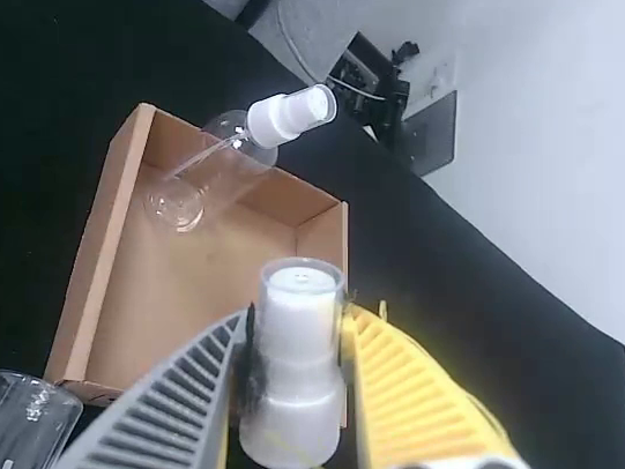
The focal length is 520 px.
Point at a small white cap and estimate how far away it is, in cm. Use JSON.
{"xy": [278, 119], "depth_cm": 24.3}
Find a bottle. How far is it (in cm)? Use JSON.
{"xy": [188, 194], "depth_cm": 32.2}
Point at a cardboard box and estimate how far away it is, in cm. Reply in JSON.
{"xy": [149, 287], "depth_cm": 31.4}
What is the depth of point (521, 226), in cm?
112.8
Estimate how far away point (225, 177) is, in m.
0.289
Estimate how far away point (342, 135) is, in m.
0.497
